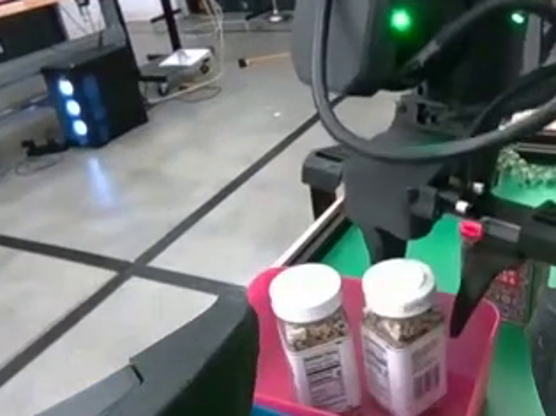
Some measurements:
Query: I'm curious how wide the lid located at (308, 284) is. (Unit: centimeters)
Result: 4.7
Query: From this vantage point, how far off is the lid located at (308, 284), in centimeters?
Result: 37.9
